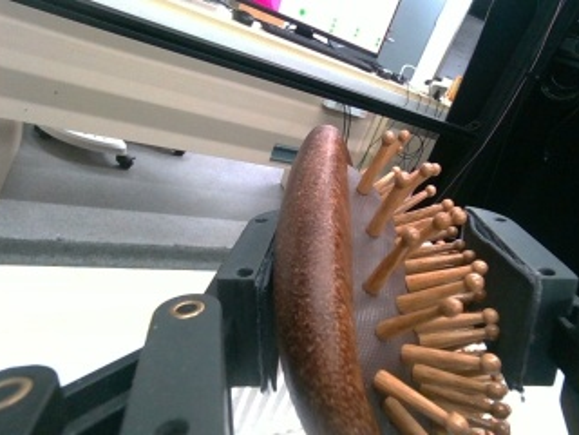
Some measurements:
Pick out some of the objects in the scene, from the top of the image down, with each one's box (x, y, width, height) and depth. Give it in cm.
black keyboard: [262, 24, 113, 48]; 146.3 cm
white office chair: [34, 125, 100, 45]; 151.9 cm

